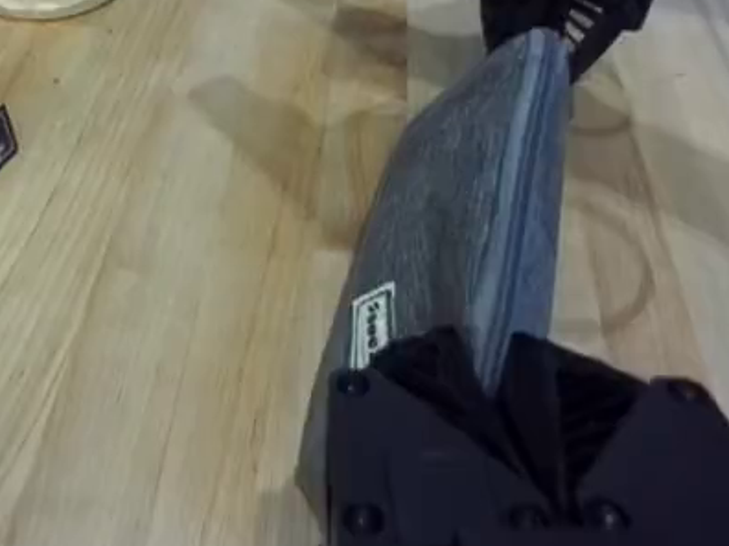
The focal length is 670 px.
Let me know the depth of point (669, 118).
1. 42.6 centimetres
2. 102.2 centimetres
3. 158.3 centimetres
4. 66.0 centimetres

1

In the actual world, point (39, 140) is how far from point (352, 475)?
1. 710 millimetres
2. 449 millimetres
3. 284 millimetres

3

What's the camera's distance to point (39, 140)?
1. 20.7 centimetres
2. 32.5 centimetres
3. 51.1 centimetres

2

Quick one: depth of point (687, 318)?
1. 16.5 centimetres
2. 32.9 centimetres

2

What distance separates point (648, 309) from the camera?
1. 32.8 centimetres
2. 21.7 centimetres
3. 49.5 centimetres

1

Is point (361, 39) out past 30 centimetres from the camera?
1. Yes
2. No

1

